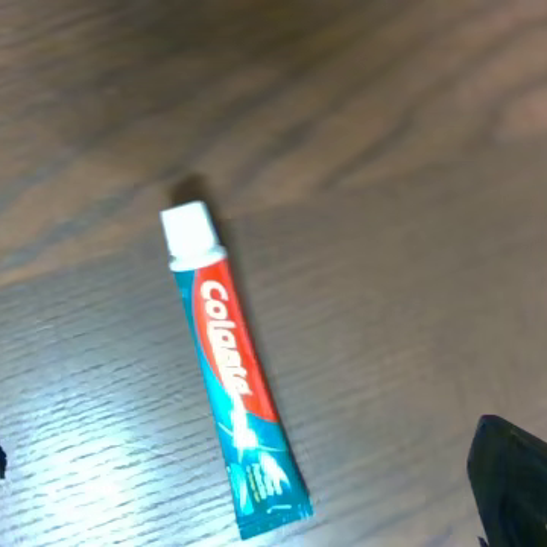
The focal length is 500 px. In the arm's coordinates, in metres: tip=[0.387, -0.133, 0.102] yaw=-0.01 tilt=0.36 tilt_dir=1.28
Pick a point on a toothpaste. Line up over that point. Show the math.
Toothpaste: pixel (269, 493)
Going straight down, the gripper lands at: (201, 340)
Error right in the picture ≈ 0.031 m
Error up in the picture ≈ -0.070 m
Picture right, in the arm's axes = (cos(yaw), sin(yaw)) = (cos(-0.01), sin(-0.01)) = (1.000, -0.010)
Picture up, in the arm's axes = (-sin(yaw), cos(yaw)) = (0.010, 1.000)
Move = error right · picture right + error up · picture up = 0.031 · (1.000, -0.010) + (-0.070) · (0.010, 1.000) = (0.030, -0.070) m
Target = tip + move = (0.387, -0.133) + (0.030, -0.070) = (0.417, -0.203) m
Distance to move = √(0.030² + (-0.070)²) = 0.076 m
Lined up to begin with (within 0.02 m)? 0.076 ≥ 0.02, so no
